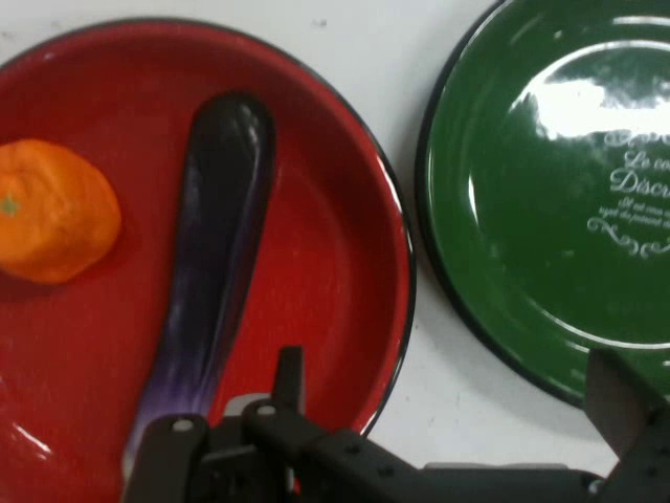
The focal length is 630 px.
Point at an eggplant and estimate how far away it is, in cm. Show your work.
Location: (228, 167)
Edges: (172, 280), (245, 295)
Size in the image = sqrt((245 - 172)**2 + (295 - 280)**2) = 75 px
True size ~ 3.3 cm
Depth = focal length * true size / size in the image = 630 * 3.3 / 75 = 27.7 cm
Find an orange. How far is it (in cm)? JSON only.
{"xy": [59, 204], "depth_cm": 27.4}
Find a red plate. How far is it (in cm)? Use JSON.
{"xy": [112, 91], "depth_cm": 32.0}
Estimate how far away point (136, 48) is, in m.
0.30
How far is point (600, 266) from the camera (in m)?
0.31
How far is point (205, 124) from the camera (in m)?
0.28
